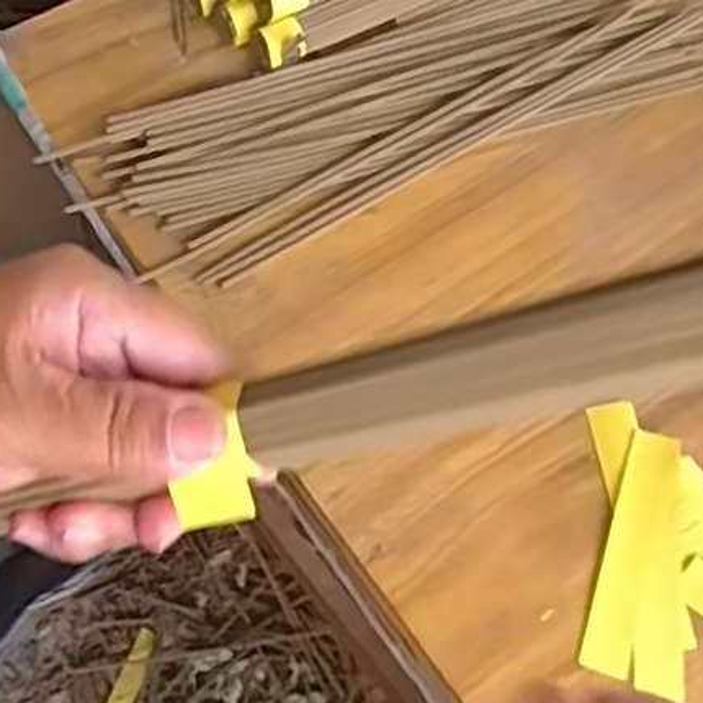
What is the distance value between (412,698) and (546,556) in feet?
0.868

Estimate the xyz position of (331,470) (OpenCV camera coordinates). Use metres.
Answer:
(-0.010, 0.054, 0.462)

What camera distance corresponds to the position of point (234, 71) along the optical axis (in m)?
0.558

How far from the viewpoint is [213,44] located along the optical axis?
566 mm

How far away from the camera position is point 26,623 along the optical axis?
0.815 meters

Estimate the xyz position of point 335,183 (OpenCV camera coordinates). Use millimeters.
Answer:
(-10, -84, 529)

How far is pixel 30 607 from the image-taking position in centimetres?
81.8

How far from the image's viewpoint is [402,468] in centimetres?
46.8

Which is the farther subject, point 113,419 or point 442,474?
point 442,474

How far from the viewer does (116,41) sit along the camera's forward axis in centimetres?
55.6

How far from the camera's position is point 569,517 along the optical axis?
466 mm

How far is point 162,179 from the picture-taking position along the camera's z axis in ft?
1.690

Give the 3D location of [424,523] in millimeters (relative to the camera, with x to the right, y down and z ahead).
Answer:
(31, 77, 457)

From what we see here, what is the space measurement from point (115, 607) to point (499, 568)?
1.579 ft

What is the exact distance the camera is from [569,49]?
0.578 metres

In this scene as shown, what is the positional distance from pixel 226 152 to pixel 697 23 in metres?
0.276

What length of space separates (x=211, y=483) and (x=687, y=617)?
0.284 m

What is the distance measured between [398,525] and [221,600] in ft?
1.438

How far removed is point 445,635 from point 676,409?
0.523 feet
